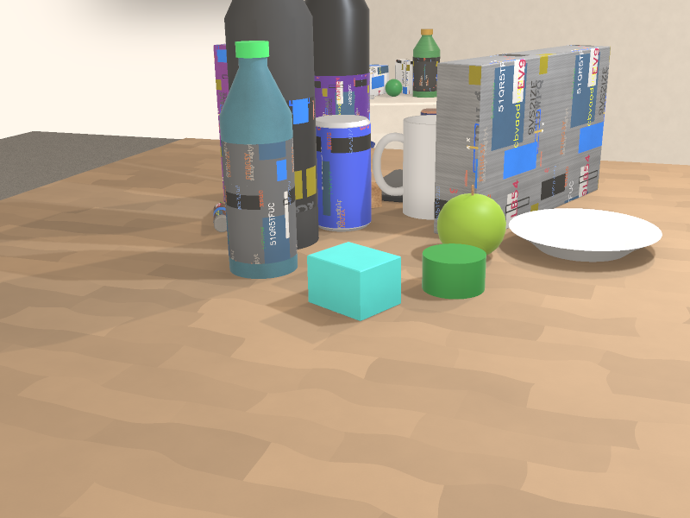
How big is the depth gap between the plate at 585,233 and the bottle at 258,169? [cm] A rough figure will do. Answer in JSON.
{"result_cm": 14}
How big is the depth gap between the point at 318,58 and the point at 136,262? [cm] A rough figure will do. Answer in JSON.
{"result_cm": 18}
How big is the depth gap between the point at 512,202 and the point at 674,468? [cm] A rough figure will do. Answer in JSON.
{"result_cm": 44}
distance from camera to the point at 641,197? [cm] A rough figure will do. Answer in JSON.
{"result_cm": 101}
